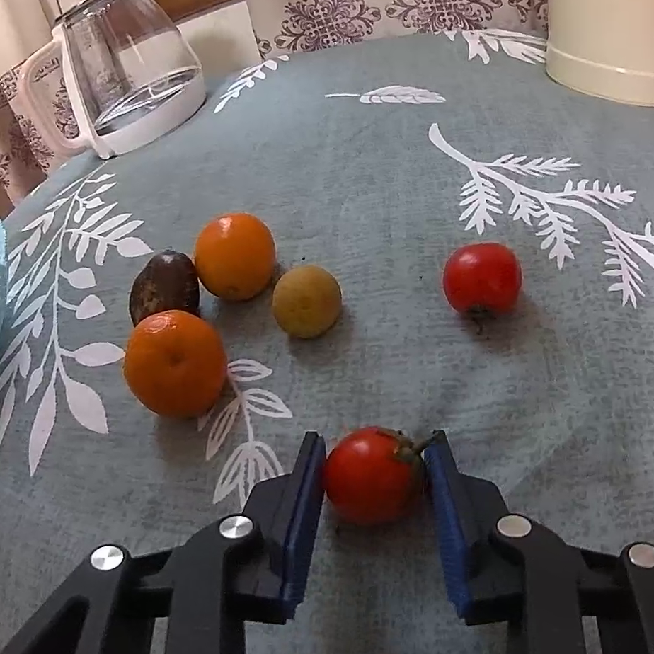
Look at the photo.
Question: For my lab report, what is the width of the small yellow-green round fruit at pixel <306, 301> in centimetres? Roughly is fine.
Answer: 3

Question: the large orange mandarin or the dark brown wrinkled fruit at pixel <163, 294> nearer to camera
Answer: large orange mandarin

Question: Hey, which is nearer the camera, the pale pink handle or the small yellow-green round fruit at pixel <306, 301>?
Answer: small yellow-green round fruit

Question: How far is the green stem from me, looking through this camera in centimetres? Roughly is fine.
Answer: 11

